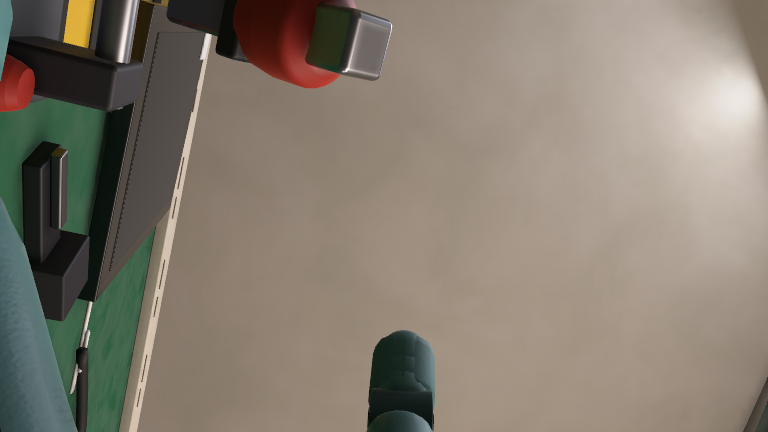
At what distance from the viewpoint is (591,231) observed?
1.93m

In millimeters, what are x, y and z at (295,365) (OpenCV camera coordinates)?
(-268, 453, 1946)

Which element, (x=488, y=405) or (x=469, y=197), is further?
(x=488, y=405)

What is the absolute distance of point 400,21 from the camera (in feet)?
5.60

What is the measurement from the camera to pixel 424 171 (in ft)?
5.99

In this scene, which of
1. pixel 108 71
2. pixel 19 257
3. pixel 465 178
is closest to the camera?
pixel 19 257

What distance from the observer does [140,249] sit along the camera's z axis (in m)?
0.87

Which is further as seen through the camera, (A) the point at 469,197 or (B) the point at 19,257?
(A) the point at 469,197

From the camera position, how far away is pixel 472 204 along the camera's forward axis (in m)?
1.87

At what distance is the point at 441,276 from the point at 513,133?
0.47m

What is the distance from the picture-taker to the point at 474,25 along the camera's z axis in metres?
1.73

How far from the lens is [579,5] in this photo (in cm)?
174.7

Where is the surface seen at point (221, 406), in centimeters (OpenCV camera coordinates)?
(-49.5, 58.0, 195.6)

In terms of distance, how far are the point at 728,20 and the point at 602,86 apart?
39.5 cm

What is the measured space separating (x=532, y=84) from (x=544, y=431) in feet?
3.70

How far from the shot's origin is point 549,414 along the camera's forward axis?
2.10 metres

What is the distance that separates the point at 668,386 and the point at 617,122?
0.91 meters

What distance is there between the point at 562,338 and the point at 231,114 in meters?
1.21

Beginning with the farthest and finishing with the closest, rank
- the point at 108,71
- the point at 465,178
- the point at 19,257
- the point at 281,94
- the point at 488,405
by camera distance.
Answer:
the point at 488,405 > the point at 465,178 > the point at 281,94 > the point at 108,71 > the point at 19,257

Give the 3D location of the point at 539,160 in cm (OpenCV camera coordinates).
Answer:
(44.9, -16.0, 185.5)

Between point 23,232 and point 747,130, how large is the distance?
6.529 ft

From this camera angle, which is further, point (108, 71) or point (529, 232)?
point (529, 232)

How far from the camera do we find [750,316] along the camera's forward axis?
6.816 ft
